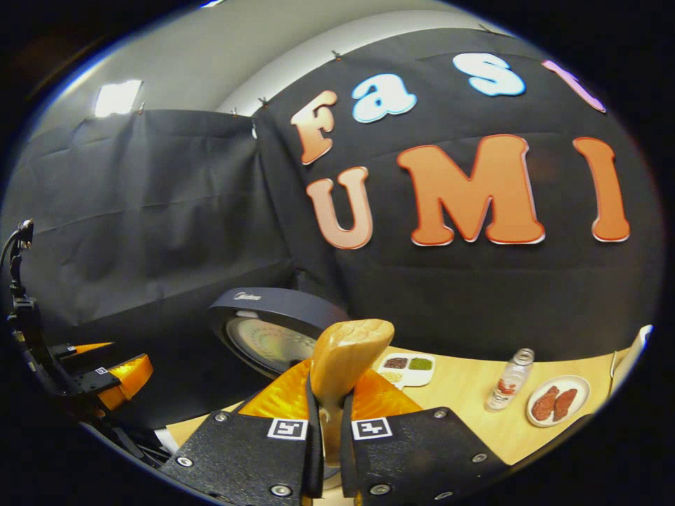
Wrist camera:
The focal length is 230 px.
Input: Report the point-to-point distance between the surface at (370,351) and the surface at (156,348). [cm] No need to be exact. Return JSON.
Output: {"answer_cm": 97}
Input: Is it the case that the surface at (370,351) lies farther from the camera than the surface at (370,163)? Return JSON.
Output: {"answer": false}
Input: the camera and the surface at (146,273) less than 100 centimetres apart? Return JSON.
Output: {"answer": true}
Input: distance camera the surface at (354,306)
[cm] No need to be exact. Return JSON.
Output: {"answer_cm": 86}
